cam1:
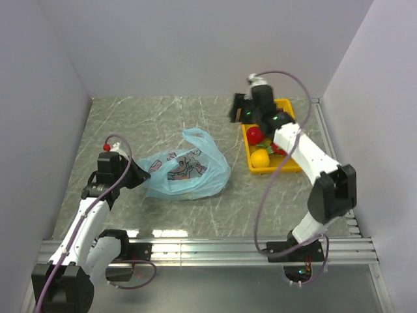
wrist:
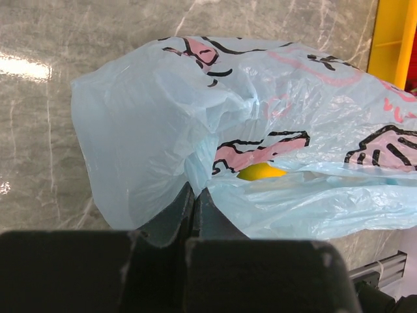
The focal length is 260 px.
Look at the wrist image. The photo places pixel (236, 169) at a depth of fifteen centimetres.
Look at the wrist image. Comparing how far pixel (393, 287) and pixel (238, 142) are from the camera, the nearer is pixel (238, 142).
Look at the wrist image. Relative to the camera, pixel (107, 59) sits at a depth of twenty-one centimetres.
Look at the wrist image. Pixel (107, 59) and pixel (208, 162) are fourteen centimetres apart.
